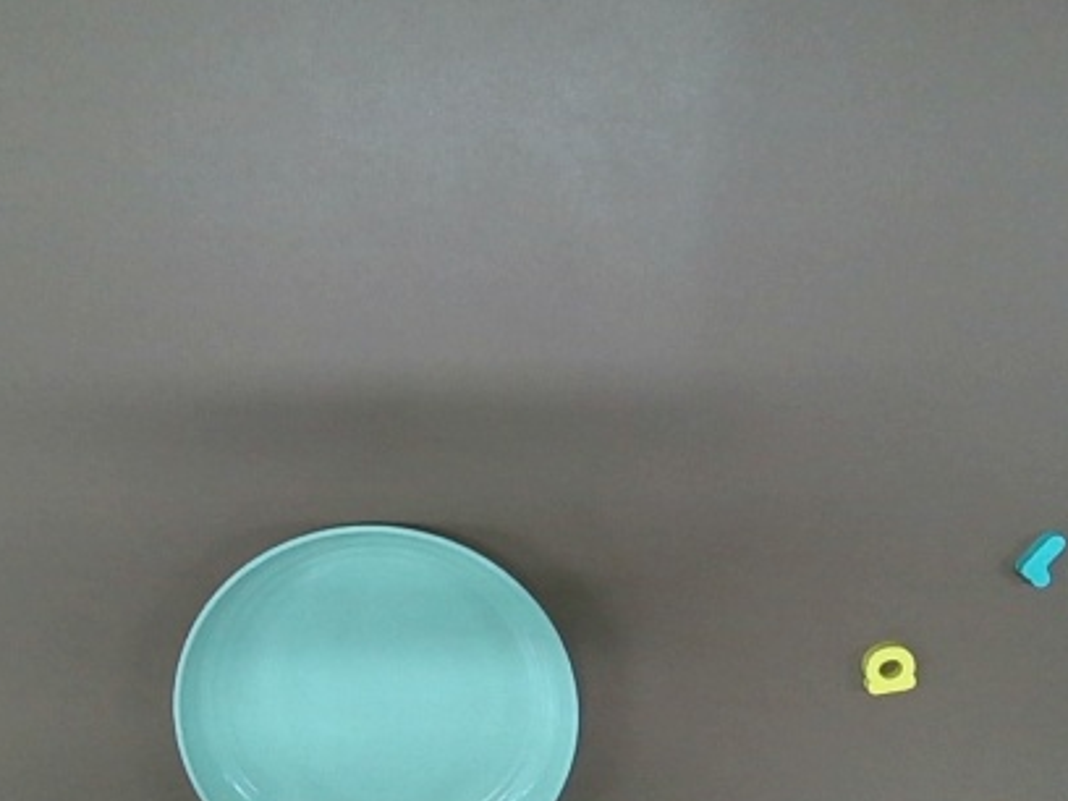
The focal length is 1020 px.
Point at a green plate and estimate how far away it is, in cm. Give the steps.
Pixel: (378, 697)
Edges: (176, 710), (577, 710)
Apparent span = 577 − 176 = 401 px
Real span ≈ 19.7 cm
Distance = focal length × real span ÷ apparent span = 1020 × 19.7 ÷ 401 = 50.1 cm
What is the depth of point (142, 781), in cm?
53.4
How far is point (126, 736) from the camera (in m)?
0.528
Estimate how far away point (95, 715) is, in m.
0.525
